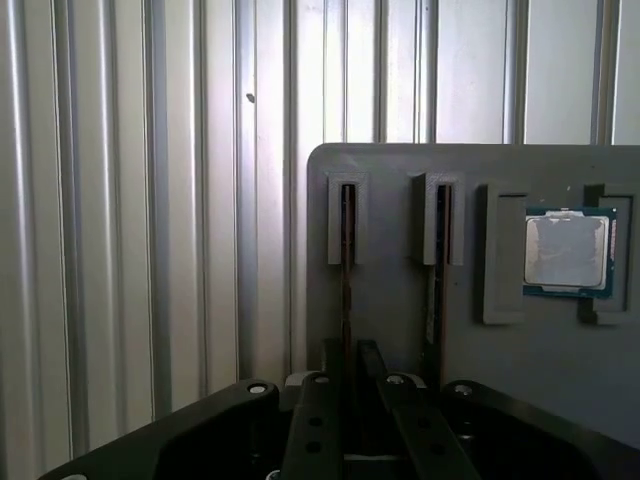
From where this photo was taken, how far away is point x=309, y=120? around 6.8 in
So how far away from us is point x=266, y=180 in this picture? around 6.9 in
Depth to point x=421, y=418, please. around 3.6 in
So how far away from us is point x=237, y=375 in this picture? around 7.2 in
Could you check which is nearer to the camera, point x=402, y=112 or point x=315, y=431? point x=315, y=431
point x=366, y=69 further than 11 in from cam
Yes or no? no
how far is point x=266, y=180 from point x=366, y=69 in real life around 2.6 in
